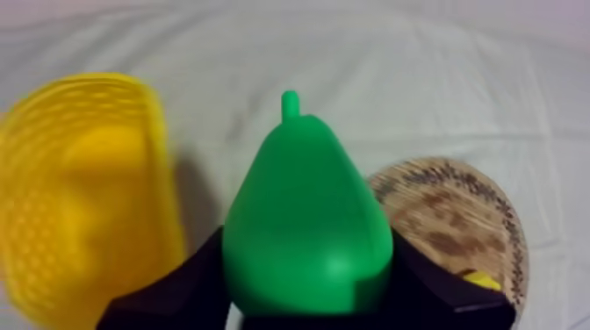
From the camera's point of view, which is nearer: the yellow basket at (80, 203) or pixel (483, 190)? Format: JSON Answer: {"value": "yellow basket at (80, 203)"}
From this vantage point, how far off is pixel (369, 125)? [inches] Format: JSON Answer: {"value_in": 16.7}
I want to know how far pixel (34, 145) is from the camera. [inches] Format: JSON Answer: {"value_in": 11.6}
